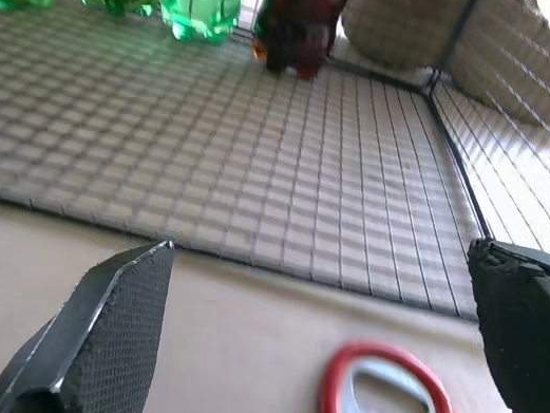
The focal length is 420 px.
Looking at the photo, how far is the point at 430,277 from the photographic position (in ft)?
0.617

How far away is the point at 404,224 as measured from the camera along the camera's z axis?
0.214 m

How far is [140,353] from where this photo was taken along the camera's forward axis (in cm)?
7.9

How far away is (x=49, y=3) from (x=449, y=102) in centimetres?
33.1

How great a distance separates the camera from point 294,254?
6.99 inches

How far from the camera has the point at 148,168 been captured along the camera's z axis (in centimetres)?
19.7

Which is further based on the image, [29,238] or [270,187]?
[270,187]

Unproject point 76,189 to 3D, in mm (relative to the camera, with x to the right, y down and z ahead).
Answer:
(-83, -7, 174)

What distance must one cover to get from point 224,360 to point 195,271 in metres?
0.038

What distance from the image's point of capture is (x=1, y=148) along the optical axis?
182mm

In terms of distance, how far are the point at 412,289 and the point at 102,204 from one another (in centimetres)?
13.6

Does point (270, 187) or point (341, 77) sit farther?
point (341, 77)

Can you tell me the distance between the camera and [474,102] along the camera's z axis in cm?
38.5

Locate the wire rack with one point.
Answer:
(264, 173)

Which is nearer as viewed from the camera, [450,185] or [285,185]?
[285,185]

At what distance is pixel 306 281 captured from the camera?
168mm

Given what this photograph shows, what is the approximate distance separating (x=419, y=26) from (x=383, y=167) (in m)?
0.184

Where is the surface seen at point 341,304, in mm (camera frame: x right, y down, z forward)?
(26, 39, 163)
